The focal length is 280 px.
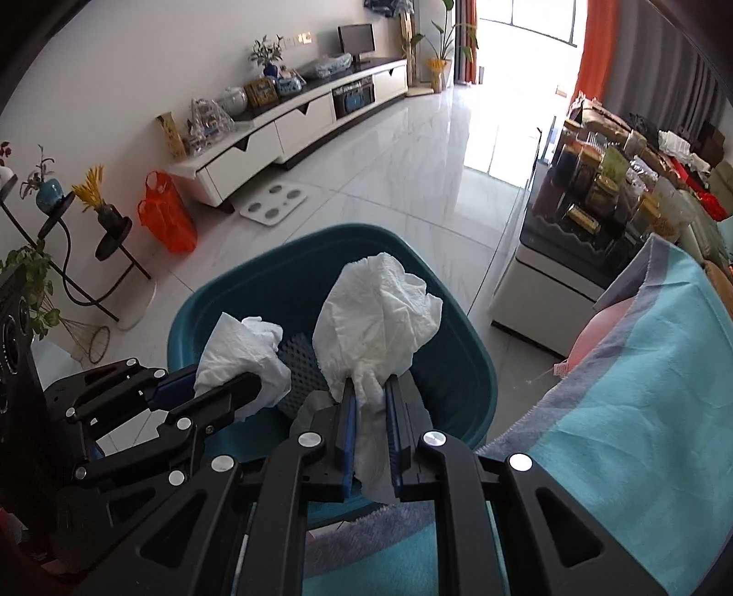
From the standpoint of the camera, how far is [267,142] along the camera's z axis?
3.939ft

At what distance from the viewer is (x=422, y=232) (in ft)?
3.72

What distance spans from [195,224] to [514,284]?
1549 mm

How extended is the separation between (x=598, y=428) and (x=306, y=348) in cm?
26.1

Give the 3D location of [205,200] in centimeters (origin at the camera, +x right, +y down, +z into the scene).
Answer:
(-82.5, -59.5, 115.0)

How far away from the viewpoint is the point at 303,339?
0.29 meters

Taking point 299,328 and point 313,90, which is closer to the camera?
point 299,328

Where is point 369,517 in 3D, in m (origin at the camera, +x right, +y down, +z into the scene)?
(0.000, 0.091, 0.106)

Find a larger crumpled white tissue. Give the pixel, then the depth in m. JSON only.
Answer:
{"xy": [376, 317], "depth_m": 0.124}

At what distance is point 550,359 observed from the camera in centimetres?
78.7

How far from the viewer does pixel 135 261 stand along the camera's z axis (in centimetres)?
100.7

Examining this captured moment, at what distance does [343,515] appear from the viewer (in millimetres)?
117

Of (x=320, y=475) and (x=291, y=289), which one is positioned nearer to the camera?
(x=320, y=475)

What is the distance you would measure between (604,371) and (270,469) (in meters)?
0.16

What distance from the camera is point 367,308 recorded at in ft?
0.42

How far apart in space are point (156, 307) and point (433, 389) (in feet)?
4.35

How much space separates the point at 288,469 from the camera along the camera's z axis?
0.06 m

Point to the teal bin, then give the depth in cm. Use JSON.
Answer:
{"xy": [463, 367], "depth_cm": 18.0}

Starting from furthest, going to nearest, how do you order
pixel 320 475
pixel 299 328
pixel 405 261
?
pixel 299 328, pixel 405 261, pixel 320 475
